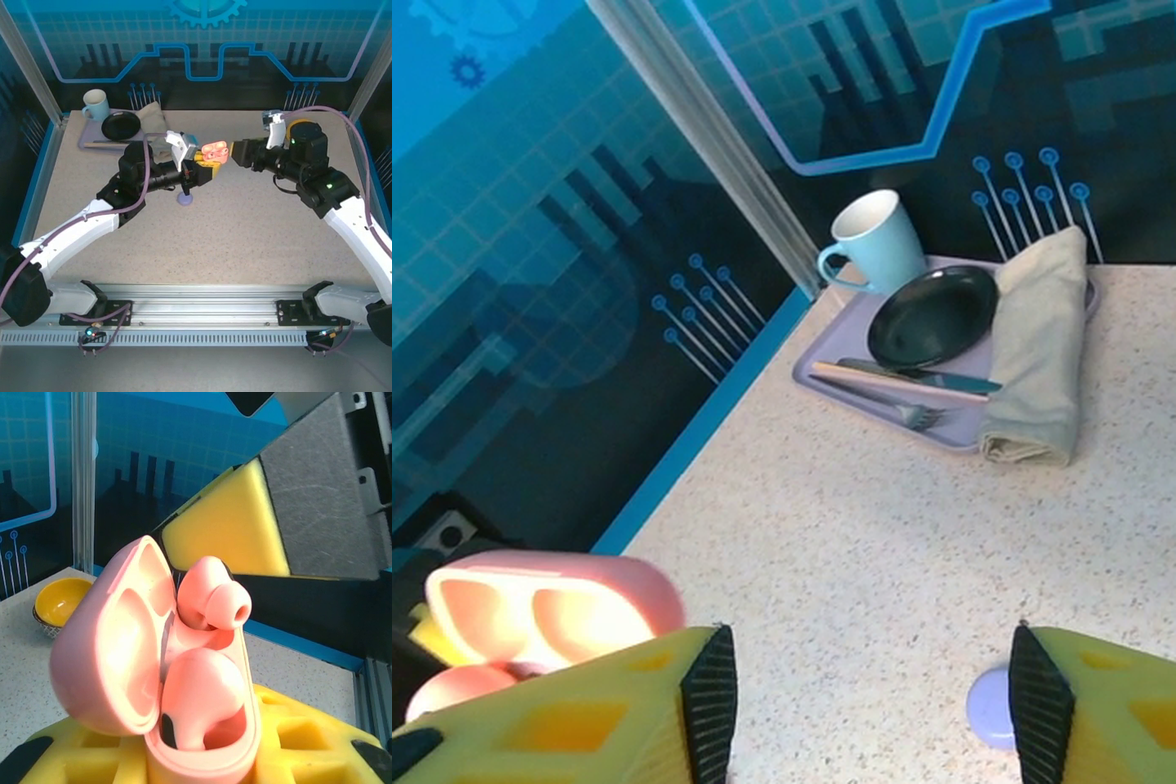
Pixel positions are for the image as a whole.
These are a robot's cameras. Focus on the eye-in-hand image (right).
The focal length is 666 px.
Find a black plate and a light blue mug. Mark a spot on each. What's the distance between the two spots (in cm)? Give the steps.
Black plate: pixel (936, 317), depth ≈ 71.5 cm
Light blue mug: pixel (878, 239), depth ≈ 72.0 cm
Offset in the image plane ≈ 10.5 cm
Depth offset = 72.0 − 71.5 = 0.5 cm
Distance = √(offset in the image plane² + depth offset²) = √(10.5² + 0.5²) = 10.5 cm
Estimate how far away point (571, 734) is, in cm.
7.2
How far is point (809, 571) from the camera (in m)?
0.59
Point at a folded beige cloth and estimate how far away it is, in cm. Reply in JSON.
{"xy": [1039, 349], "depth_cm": 58.2}
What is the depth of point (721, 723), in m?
0.09
